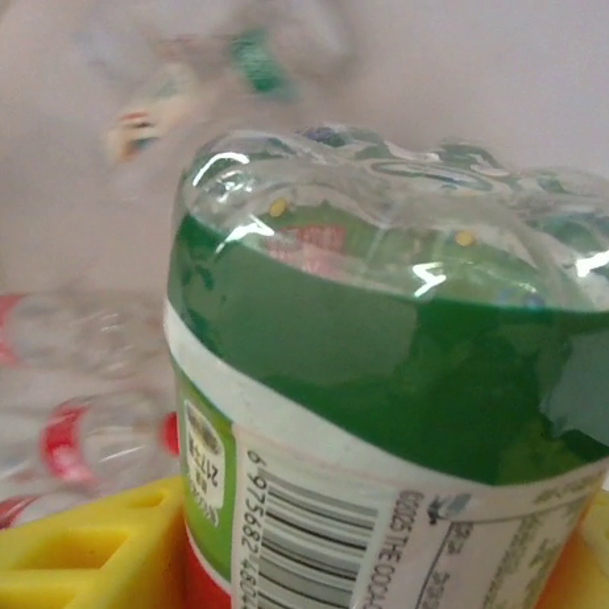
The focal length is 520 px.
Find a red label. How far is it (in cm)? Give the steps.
Pixel: (61, 435)
Edge pixels: (62, 405), (68, 481)
Size in pixels = √((68 − 62)² + (481 − 405)²) = 76 px
Physical size ≈ 5.2 cm
Distance = focal length × physical size ÷ size in pixels = 520 × 5.2 ÷ 76 = 35.6 cm
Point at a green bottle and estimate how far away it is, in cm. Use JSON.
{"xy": [425, 342], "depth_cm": 5.4}
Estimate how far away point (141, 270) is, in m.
0.39
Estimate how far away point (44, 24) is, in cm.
46.0
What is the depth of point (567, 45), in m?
0.23
